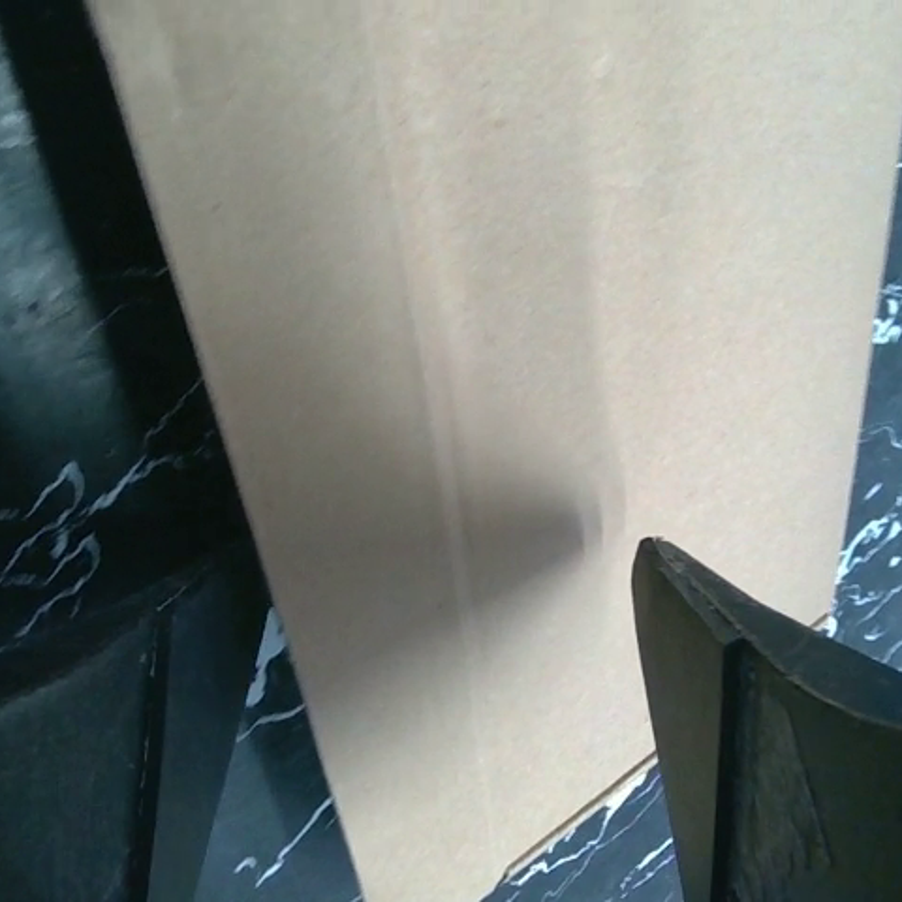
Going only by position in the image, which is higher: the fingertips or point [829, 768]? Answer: The fingertips are higher in the image.
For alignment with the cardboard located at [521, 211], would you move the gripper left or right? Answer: For alignment with the cardboard, the direction of travel is right.
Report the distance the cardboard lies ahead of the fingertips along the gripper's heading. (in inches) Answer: The remaining forward travel before the fingers are even with the cardboard is 1.0 inches.
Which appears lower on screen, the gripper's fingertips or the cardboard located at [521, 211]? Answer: In the picture, the gripper's fingertips appear lower than the cardboard located at [521, 211].
